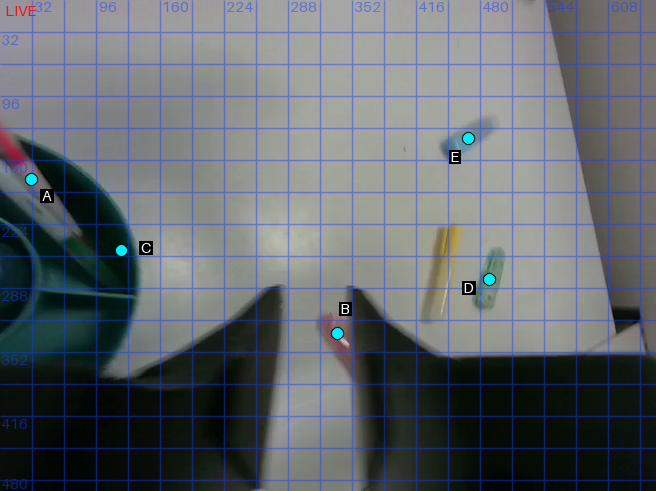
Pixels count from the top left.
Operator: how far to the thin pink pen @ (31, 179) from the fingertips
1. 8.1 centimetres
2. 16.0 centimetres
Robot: 2
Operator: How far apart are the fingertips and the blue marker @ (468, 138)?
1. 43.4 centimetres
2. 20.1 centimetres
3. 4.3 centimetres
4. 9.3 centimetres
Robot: 1
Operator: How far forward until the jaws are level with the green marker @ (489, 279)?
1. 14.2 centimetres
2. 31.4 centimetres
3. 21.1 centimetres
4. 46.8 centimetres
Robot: 3
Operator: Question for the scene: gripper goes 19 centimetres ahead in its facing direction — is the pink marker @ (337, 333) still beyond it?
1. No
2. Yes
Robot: 1
